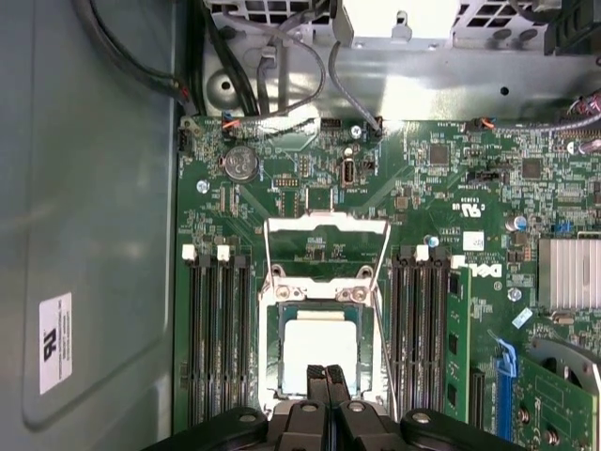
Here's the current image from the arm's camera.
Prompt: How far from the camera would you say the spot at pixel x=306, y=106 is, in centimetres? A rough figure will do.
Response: That's 25 centimetres.

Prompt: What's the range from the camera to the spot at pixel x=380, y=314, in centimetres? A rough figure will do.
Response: Somewhere near 22 centimetres.

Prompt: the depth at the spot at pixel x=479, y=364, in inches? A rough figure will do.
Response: I'd estimate 9 inches.

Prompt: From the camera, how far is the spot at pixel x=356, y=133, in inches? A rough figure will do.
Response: That's 9 inches.

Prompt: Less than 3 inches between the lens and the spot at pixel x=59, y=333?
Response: No

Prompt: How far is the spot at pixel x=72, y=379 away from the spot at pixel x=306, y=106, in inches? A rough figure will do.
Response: About 8 inches, straight-line.

